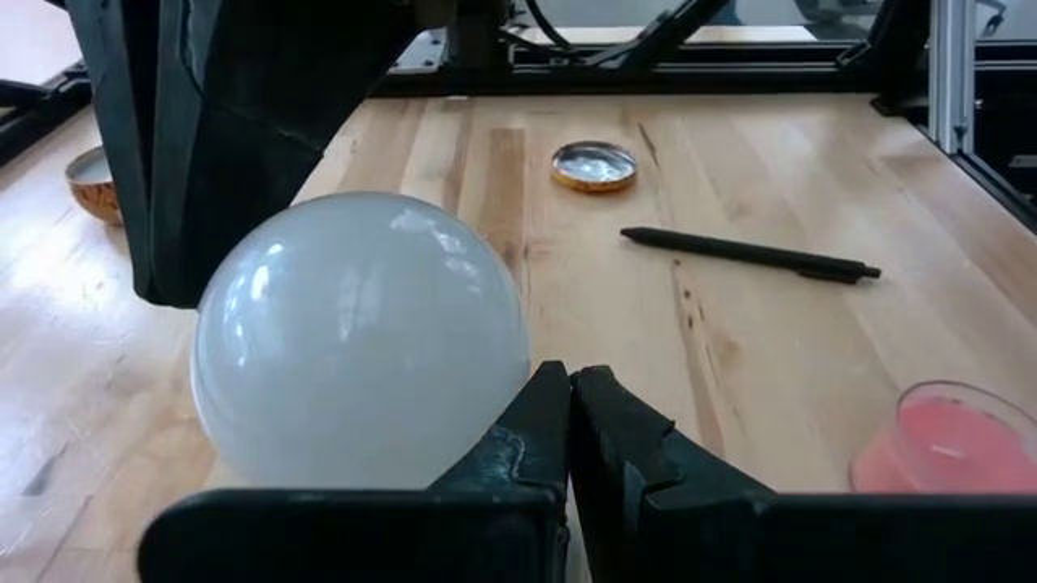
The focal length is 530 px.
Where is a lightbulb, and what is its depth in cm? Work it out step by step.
Pixel: (362, 353)
Opposite edges: (195, 340), (529, 340)
Size in the image = 529 - 195 = 334 px
Real size ≈ 6.0 cm
Depth = focal length × real size / size in the image = 530 × 6.0 / 334 = 9.5 cm
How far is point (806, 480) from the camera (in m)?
0.212
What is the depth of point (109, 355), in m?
0.266
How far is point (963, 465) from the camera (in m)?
0.179
